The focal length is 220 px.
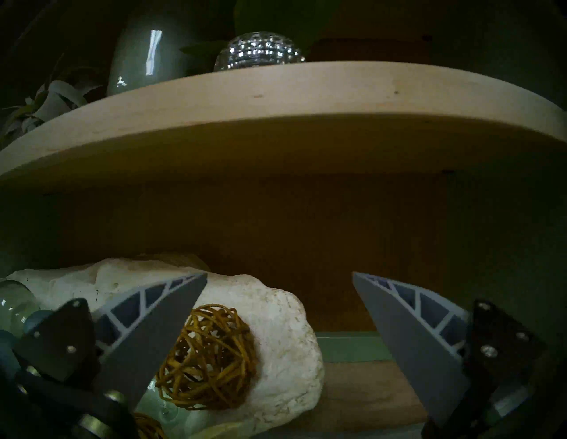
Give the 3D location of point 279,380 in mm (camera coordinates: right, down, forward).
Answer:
(0, 123, 151)

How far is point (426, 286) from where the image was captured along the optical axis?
36.1 cm

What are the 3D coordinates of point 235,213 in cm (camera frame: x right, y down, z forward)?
(-8.0, -0.7, 39.2)

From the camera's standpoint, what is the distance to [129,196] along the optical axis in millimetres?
411

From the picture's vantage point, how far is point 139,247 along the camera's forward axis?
0.415 metres

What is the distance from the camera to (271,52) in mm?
154

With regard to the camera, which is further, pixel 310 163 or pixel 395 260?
pixel 395 260

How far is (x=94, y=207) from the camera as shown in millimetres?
423

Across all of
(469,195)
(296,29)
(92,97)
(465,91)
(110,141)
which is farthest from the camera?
(469,195)

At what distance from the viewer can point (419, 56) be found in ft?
1.069

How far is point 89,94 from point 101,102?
223 mm

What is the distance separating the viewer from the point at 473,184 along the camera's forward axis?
0.900 feet

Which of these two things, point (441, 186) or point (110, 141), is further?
point (441, 186)

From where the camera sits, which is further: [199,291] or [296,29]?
[296,29]

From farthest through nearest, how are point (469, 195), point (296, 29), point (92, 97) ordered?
point (469, 195), point (92, 97), point (296, 29)

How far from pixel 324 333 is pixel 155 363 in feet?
1.222

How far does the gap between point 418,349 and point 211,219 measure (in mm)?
378

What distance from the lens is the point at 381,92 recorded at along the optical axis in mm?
98

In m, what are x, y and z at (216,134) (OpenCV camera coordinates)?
(-0.037, -0.049, 0.123)

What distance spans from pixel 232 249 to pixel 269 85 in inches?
12.94

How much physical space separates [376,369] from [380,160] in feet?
1.132

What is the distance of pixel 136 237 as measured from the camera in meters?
0.414

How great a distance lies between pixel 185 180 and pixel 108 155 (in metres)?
0.254
